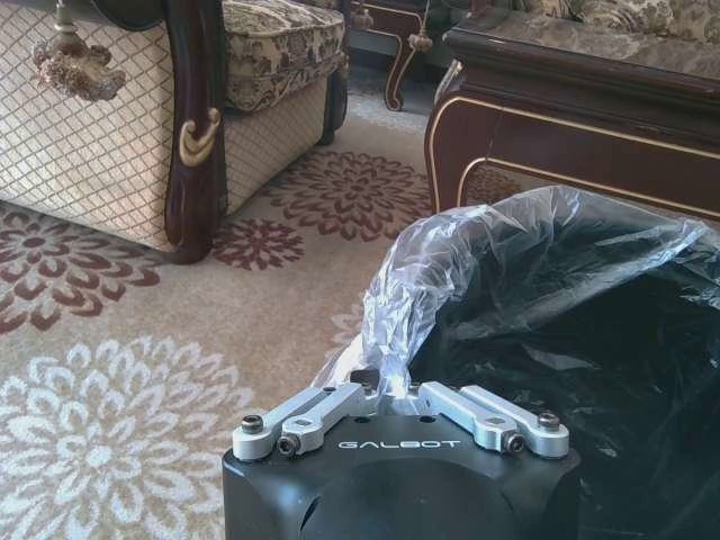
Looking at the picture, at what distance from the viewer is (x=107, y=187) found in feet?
2.67

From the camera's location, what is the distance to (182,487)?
0.57 meters

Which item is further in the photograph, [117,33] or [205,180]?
[205,180]

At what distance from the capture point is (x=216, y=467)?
603mm

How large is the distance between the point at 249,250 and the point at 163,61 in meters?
0.43

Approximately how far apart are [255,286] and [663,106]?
2.566 ft

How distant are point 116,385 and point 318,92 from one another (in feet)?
3.36

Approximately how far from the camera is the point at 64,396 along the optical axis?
656 millimetres

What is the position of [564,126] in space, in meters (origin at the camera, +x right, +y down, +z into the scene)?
(0.343, -0.254, 0.744)

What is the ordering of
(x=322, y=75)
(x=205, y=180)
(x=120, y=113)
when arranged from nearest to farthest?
(x=120, y=113), (x=205, y=180), (x=322, y=75)

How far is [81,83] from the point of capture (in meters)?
0.54

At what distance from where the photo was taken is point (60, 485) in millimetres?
556

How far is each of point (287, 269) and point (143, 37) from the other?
49.9 centimetres

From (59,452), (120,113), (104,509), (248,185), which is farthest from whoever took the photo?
(248,185)

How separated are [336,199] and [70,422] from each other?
33.74 inches

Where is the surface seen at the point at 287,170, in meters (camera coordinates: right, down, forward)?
(-0.230, -0.332, 1.383)

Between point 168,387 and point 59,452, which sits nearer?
point 59,452

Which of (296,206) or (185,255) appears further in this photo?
(296,206)

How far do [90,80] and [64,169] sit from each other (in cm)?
35.6

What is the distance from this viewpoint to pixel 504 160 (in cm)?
80.7

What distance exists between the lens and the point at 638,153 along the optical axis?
0.73 meters

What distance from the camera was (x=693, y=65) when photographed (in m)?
0.74

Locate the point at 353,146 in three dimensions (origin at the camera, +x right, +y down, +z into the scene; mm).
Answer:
(-27, -476, 1624)
